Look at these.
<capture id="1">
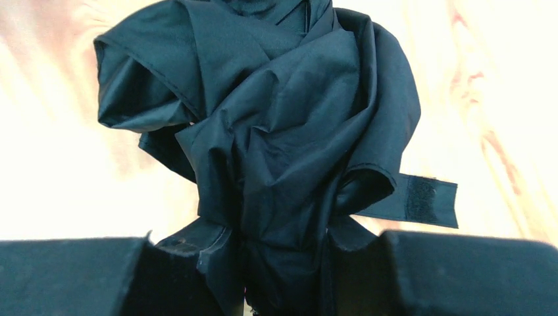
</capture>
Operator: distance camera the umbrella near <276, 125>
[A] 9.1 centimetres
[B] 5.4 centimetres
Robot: A
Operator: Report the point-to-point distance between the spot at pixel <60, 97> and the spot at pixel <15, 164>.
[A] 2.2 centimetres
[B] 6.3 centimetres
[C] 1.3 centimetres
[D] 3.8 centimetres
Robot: D
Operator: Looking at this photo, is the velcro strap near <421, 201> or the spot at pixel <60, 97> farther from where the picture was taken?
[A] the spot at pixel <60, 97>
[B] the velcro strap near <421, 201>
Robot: B
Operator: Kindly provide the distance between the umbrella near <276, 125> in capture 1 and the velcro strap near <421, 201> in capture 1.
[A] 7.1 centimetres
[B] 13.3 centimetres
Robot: B
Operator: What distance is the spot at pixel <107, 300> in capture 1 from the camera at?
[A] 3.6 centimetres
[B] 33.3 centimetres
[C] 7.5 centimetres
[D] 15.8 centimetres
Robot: A
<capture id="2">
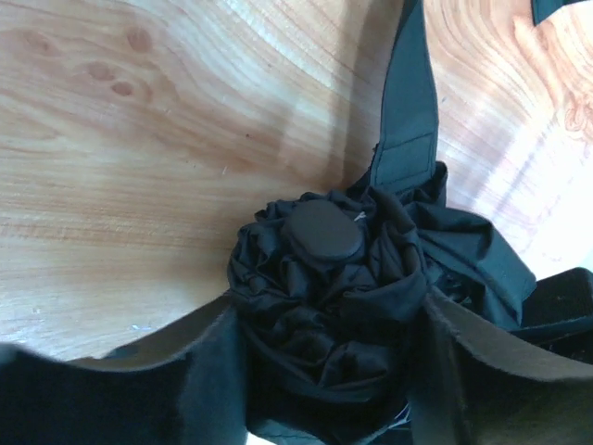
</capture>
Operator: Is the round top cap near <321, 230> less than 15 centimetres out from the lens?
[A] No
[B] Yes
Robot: B
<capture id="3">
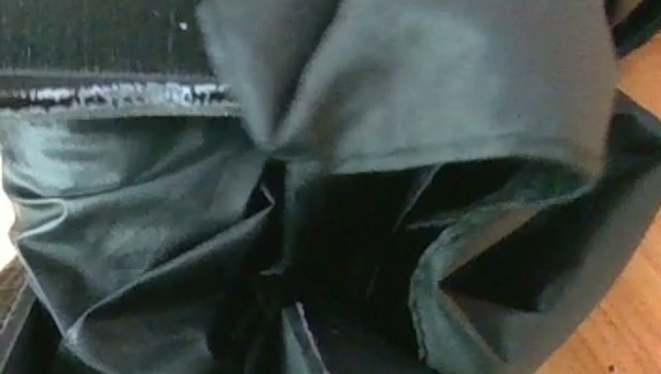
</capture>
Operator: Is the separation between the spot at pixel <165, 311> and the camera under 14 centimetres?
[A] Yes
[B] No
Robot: A
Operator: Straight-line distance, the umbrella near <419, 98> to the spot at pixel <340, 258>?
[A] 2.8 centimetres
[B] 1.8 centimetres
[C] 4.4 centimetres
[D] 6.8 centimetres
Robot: C
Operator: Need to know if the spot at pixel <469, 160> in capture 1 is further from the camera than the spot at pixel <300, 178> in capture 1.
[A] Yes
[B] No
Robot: A
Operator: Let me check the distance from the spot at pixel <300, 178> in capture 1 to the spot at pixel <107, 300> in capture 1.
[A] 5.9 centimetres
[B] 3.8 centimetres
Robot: A
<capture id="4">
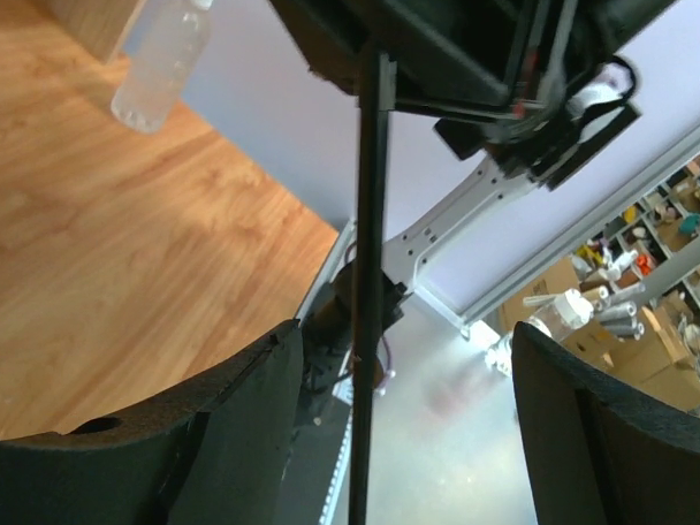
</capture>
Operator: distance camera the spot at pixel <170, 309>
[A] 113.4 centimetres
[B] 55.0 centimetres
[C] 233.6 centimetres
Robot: B
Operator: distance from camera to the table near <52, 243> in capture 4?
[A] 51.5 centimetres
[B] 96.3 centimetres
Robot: A
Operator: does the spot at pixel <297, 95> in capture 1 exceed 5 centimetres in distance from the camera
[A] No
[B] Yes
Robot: B
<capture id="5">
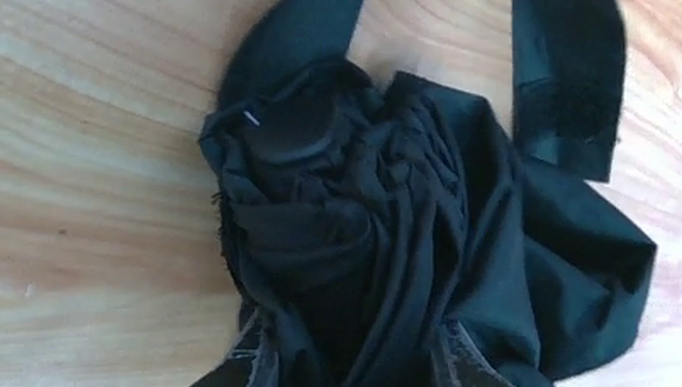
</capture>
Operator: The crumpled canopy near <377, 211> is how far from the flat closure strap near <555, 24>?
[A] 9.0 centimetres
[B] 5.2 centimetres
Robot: A
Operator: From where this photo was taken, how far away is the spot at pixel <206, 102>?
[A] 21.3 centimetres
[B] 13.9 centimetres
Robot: B
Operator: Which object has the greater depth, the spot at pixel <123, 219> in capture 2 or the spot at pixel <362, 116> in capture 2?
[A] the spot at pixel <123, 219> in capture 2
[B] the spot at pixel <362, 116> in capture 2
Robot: B
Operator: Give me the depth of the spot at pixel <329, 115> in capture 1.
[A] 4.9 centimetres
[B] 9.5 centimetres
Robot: B
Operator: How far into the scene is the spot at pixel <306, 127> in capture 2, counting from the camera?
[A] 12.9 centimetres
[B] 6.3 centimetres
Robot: A
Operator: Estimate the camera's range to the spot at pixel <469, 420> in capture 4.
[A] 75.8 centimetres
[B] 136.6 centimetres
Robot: A
